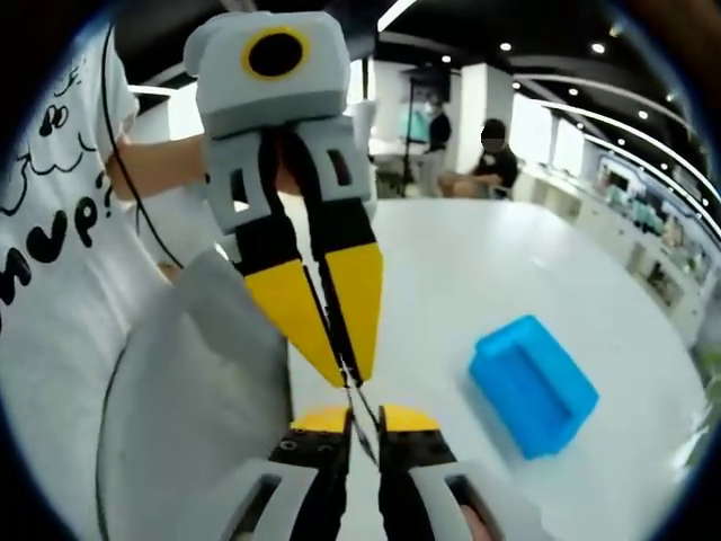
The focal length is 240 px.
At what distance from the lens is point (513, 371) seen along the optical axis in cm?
26.8

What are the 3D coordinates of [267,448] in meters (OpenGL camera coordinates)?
(-0.103, -0.172, -0.199)

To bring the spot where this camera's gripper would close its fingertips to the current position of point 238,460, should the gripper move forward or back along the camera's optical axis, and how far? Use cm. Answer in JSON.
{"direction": "forward", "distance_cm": 3.5}

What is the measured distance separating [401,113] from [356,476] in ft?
6.95

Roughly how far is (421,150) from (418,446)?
234.9 centimetres

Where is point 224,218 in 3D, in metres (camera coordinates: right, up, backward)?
(-0.056, 0.028, -0.082)

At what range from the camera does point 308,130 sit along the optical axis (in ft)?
0.32

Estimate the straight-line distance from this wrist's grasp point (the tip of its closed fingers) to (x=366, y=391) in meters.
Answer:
0.15

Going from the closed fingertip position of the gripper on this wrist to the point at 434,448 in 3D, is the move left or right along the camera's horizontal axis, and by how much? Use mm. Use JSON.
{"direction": "right", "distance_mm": 20}

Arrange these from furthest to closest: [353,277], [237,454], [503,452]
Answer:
[503,452]
[237,454]
[353,277]

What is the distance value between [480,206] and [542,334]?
657 mm

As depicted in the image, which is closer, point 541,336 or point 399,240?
point 541,336

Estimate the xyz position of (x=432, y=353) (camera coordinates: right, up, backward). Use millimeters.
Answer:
(92, -89, -304)

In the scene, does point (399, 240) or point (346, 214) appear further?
point (399, 240)

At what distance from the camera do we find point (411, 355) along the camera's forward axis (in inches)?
11.93

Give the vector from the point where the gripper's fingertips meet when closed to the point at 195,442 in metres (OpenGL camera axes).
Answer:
(-0.150, -0.072, -0.009)

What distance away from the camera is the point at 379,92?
2773mm

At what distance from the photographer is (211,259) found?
24.9 centimetres

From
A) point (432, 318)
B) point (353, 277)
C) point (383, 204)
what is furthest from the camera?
point (383, 204)

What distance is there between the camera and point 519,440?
0.19 m

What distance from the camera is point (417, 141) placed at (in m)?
1.52

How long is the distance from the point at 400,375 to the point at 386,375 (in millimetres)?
17

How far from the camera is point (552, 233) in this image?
64.9cm

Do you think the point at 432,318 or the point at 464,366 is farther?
the point at 432,318

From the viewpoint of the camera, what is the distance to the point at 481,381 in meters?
0.25

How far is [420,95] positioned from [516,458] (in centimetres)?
201.6

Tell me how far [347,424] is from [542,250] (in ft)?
2.32
